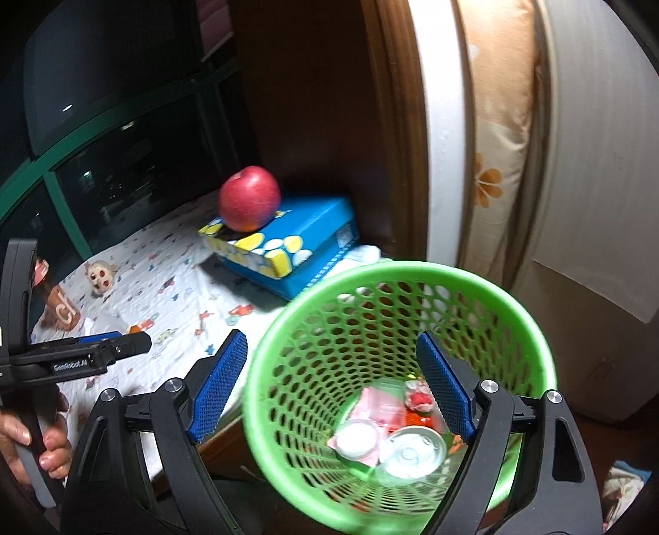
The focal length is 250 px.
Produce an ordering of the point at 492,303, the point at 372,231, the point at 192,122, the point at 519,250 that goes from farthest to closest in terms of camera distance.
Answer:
the point at 192,122 > the point at 519,250 > the point at 372,231 > the point at 492,303

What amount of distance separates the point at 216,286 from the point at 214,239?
0.293 ft

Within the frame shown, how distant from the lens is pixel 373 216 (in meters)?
0.351

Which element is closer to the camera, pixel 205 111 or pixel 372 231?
pixel 372 231

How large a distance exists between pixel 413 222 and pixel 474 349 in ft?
0.633

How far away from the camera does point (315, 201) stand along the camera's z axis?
361 mm

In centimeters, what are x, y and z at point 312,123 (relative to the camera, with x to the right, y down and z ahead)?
(-2.8, -20.5, 32.4)

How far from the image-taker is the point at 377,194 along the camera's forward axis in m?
0.322

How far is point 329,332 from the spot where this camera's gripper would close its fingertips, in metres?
0.171

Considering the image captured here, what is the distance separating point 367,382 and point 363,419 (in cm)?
7.2

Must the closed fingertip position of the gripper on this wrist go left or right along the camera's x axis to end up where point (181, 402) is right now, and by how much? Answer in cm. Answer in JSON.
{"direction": "left", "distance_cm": 5.1}

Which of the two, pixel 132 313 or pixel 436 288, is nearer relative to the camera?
pixel 436 288

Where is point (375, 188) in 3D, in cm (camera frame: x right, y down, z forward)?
(5.8, -10.1, 31.9)

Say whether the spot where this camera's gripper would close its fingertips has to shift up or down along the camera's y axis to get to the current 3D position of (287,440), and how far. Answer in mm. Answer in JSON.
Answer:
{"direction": "down", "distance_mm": 125}

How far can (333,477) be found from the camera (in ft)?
0.653

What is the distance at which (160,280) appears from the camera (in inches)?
18.23

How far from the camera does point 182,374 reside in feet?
0.876

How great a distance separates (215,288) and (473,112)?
61.9 cm

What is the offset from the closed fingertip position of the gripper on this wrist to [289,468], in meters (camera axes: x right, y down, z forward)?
(-0.032, 0.113, 0.012)

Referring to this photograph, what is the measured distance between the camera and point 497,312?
21.7 centimetres

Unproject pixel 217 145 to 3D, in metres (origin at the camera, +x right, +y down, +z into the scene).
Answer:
(-0.415, -0.438, 0.781)

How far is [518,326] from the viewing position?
19.0 centimetres

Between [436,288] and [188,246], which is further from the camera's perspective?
[188,246]

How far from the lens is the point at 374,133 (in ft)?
0.879

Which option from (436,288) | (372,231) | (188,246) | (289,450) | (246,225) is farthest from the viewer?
(188,246)

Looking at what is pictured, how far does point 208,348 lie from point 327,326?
0.163 meters

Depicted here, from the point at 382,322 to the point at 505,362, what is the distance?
166 millimetres
